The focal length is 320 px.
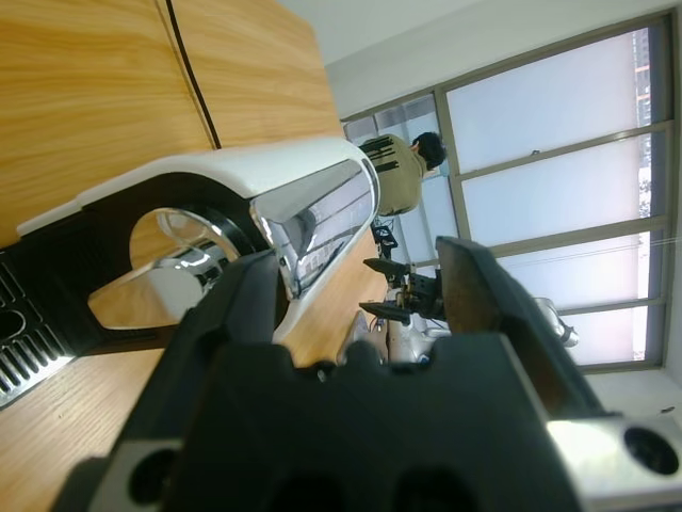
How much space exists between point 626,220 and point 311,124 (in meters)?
2.975

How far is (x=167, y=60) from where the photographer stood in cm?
36.4

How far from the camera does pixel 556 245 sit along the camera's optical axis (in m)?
2.770

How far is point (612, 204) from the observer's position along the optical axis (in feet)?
8.289

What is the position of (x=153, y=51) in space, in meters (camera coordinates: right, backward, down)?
(-0.217, -0.347, -0.250)

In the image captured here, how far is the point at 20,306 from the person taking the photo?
0.630 feet

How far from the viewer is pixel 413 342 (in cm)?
68.4

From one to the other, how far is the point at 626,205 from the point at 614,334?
50.59 inches

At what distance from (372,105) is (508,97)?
1016 millimetres

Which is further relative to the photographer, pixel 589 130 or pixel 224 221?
pixel 589 130

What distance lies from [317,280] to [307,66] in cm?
78.8

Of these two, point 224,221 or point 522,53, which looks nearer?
point 224,221

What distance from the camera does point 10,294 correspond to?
0.188 metres

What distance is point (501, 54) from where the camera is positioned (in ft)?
7.113

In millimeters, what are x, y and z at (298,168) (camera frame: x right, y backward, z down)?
(-27, -171, -59)

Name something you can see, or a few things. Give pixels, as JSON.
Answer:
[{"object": "person", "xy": [404, 172]}]

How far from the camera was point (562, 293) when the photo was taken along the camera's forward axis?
2.961 meters

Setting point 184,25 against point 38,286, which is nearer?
point 38,286
